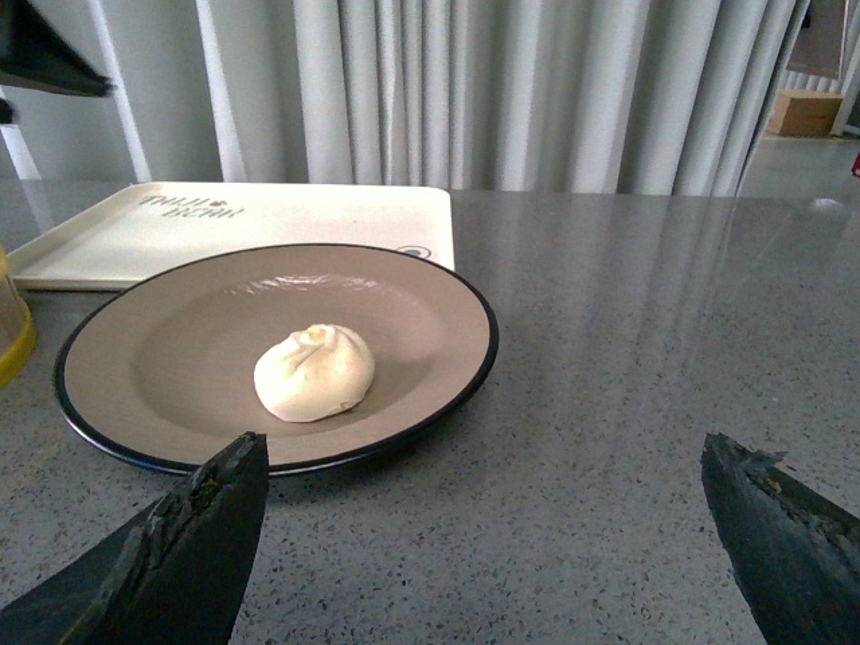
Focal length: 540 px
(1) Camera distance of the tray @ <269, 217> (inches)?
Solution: Approx. 23.2 inches.
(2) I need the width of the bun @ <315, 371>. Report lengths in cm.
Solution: Approx. 5.9 centimetres.
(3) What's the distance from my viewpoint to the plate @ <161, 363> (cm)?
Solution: Approx. 29.1 centimetres.
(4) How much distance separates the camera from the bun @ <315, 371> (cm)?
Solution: Approx. 24.7 centimetres.
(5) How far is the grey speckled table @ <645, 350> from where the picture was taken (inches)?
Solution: Approx. 14.6 inches.
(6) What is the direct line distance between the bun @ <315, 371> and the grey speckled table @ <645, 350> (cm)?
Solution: Approx. 23.7 centimetres.
